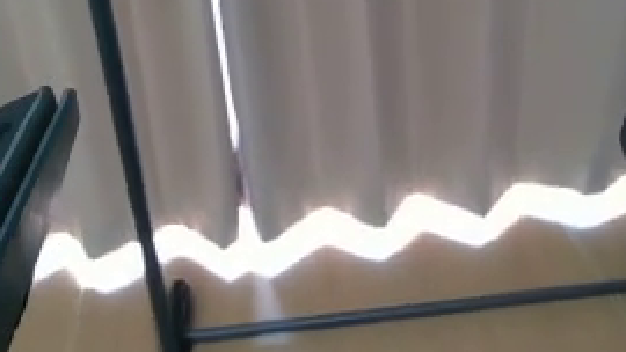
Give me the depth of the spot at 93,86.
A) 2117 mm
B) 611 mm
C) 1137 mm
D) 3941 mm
C)
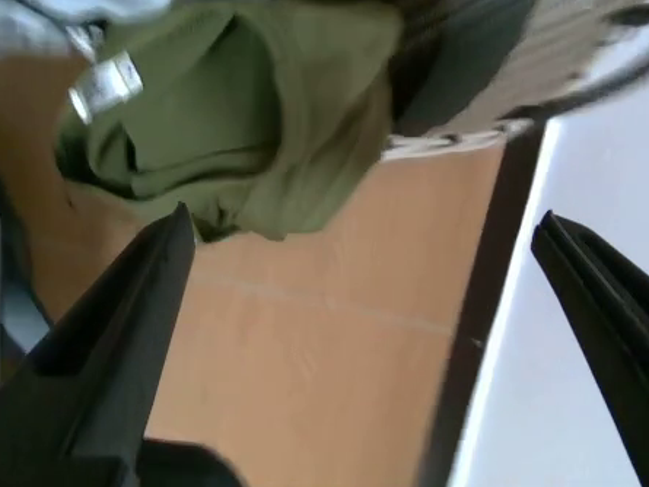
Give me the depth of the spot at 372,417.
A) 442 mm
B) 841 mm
B)
